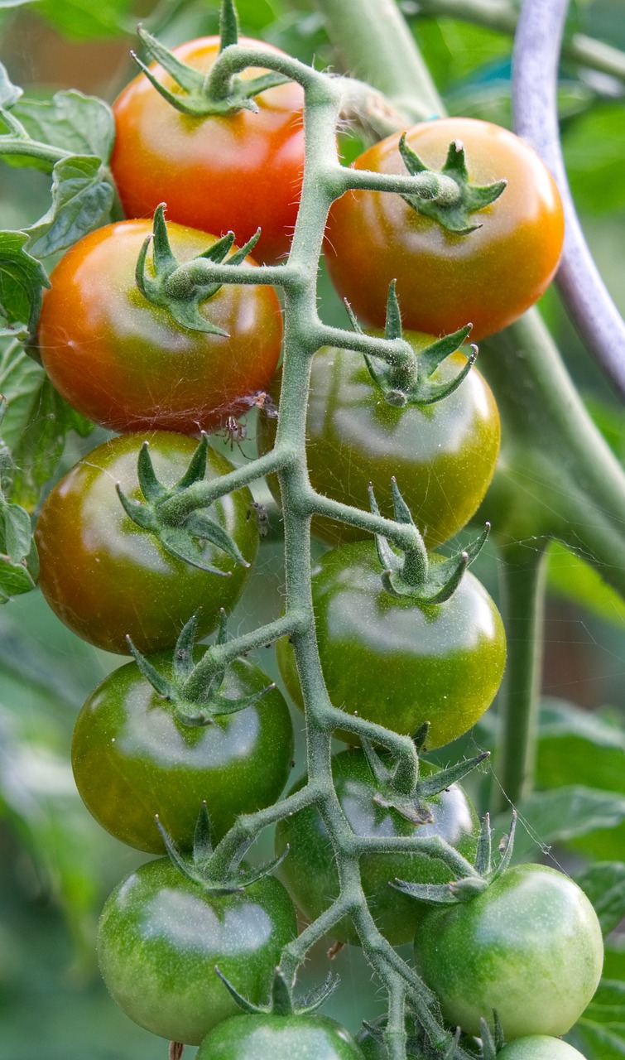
The tomato near x=148, y=341 is approximately three centimetres in width.
To fit around the green calyx near x=200, y=83, the fingers should spread two centimetres.
In reality, the green tomato near x=396, y=443 is three centimetres wide.
The distance of the green stem near x=520, y=670 from the green tomato near x=396, y=443 is about eight centimetres.
